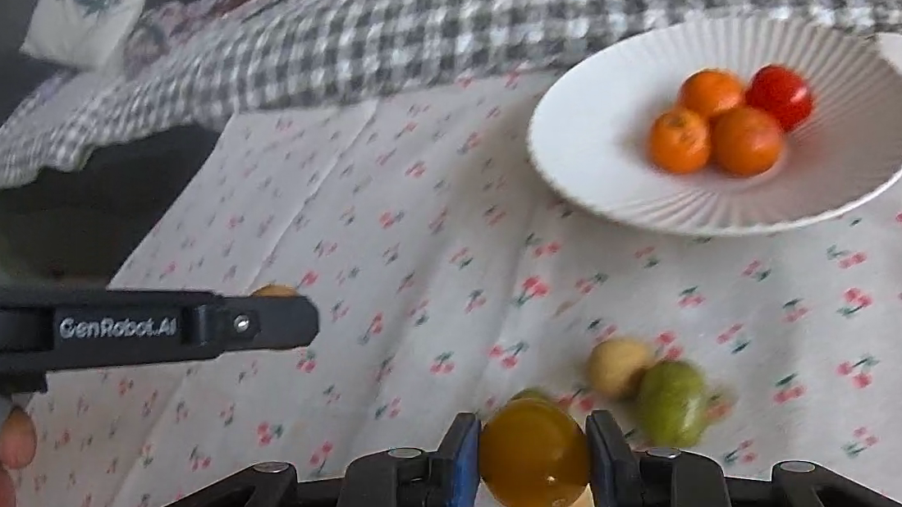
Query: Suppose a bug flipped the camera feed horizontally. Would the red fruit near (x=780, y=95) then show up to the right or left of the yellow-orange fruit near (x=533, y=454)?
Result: left
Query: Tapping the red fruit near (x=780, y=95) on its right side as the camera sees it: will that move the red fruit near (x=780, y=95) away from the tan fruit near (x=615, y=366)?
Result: no
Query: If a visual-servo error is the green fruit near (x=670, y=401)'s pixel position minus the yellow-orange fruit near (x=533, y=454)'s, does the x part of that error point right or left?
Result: right
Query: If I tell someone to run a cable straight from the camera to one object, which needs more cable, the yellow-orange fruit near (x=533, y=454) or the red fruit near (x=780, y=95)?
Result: the red fruit
